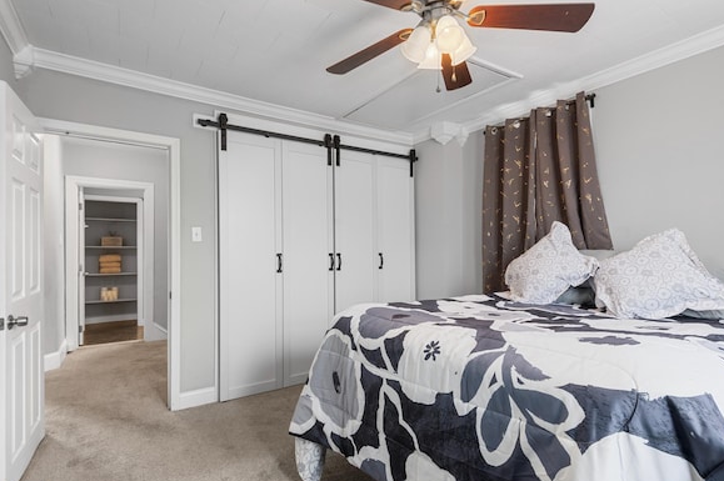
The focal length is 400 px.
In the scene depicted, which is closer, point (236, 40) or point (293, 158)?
point (236, 40)

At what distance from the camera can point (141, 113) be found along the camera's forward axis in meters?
2.90

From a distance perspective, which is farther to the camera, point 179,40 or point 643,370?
point 179,40

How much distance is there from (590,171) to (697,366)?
209cm

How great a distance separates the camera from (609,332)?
1.50 meters

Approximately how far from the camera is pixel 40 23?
2202 millimetres

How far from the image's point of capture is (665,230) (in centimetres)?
242

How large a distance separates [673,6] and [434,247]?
256 cm

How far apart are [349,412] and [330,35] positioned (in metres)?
2.03

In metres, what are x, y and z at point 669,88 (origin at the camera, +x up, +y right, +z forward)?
(0.95, 1.92, 2.54)

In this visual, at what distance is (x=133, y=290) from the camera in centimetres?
670

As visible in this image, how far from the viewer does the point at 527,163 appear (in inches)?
127

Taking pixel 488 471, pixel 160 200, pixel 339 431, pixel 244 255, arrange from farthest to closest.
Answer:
1. pixel 160 200
2. pixel 244 255
3. pixel 339 431
4. pixel 488 471

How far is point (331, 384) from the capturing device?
1918 mm

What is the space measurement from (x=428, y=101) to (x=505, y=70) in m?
0.78

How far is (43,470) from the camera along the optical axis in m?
2.11

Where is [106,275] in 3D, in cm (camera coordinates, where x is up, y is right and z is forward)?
(-56, -409, 639)

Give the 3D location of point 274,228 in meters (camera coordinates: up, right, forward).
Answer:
(0.11, -0.75, 3.42)

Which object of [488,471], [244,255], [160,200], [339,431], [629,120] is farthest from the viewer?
[160,200]

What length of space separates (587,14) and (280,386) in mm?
3230

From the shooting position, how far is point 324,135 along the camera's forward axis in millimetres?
3749

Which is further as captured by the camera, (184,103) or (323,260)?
(323,260)

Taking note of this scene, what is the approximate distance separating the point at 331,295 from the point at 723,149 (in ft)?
9.67
